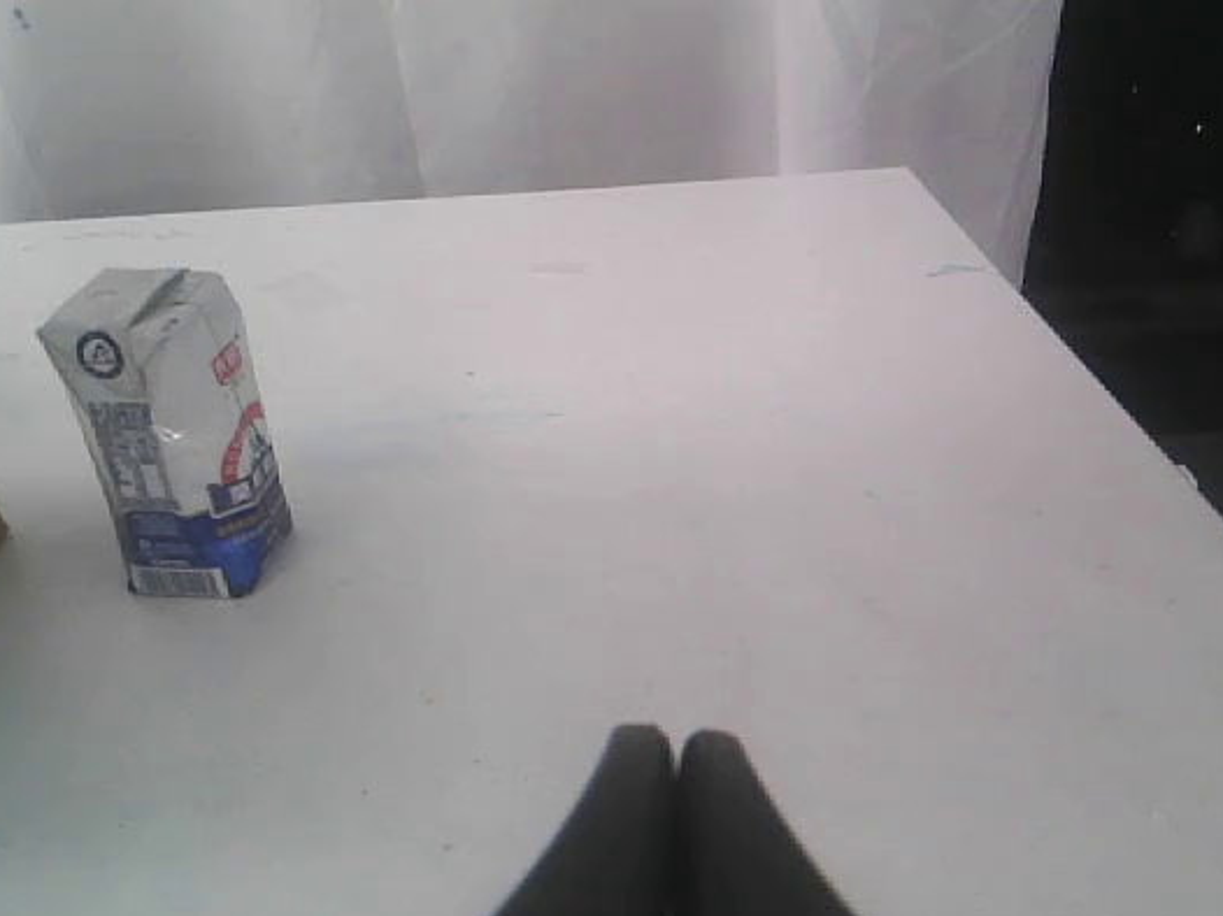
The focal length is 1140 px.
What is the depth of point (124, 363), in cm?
34.6
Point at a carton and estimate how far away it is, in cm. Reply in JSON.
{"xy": [163, 435], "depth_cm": 36.2}
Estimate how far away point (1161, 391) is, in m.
2.416
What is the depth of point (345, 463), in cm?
46.8
